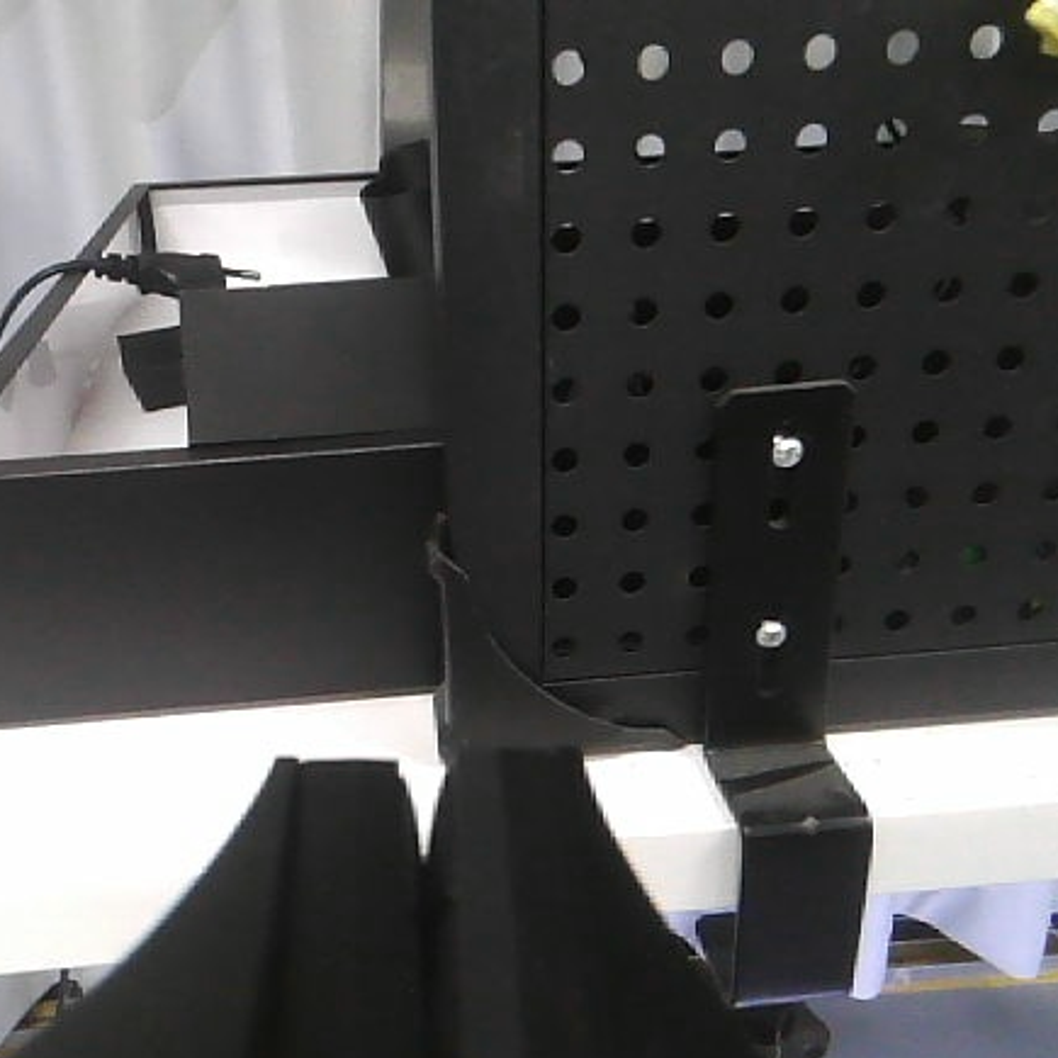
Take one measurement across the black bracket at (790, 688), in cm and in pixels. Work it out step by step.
Actual size ≈ 14.5 cm
Endpoints: (782, 1001), (798, 384)
Apparent size = √((798 − 782)² + (1001 − 384)²) = 617 px
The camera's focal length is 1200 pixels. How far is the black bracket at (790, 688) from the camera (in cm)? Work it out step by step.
Distance from the camera = focal length × actual size / apparent size = 1200 × 14.5 / 617 = 28.2 cm
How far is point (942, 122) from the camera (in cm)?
23.3
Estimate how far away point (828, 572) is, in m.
0.272
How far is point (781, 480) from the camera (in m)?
0.261
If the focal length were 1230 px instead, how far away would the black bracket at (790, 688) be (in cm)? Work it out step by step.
Distance from the camera = focal length × actual size / apparent size = 1230 × 14.5 / 617 = 28.9 cm
